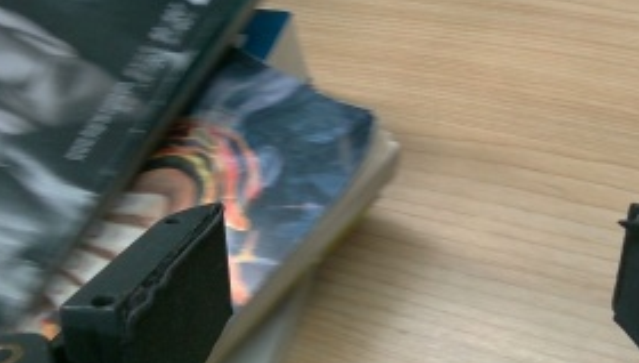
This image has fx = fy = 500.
- How much more distant than point (213, 106) is point (414, 160) (millimetres)? Return JSON.
- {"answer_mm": 32}
- What's the camera's distance to point (446, 252) (millimetres)? Return JSON.
- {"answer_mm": 167}
- What depth would a depth sensor at the camera report for point (400, 311) (millimetres)? Return JSON.
- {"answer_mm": 160}
- From the camera, how far is point (480, 355) (millimetres)? Return JSON.
- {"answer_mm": 146}
- What's the range from the camera to point (407, 297) (millimetres)? Return JSON.
- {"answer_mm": 162}
- Let me know the depth of point (544, 286). (Unit: millimetres) Return JSON.
- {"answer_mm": 151}
- how far apart point (414, 160) and point (544, 286)
(Unit: millimetres) Return JSON.
- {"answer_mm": 67}
